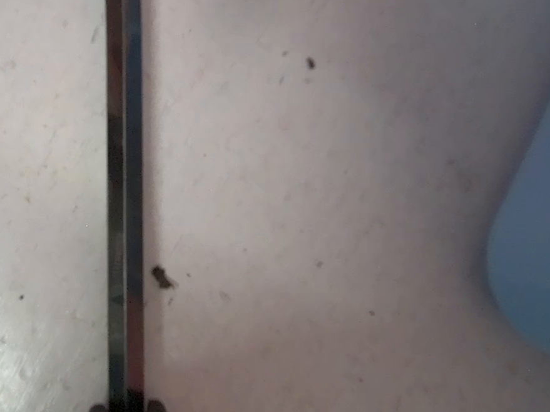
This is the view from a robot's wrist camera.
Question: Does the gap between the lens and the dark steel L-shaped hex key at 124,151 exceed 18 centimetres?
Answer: No

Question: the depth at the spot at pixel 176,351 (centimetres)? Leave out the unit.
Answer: 10

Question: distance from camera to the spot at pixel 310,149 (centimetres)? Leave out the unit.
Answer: 11

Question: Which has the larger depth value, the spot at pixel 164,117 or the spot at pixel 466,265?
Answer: spot at pixel 466,265

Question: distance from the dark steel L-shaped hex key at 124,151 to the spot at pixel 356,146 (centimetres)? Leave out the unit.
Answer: 5

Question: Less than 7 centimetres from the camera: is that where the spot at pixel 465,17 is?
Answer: No

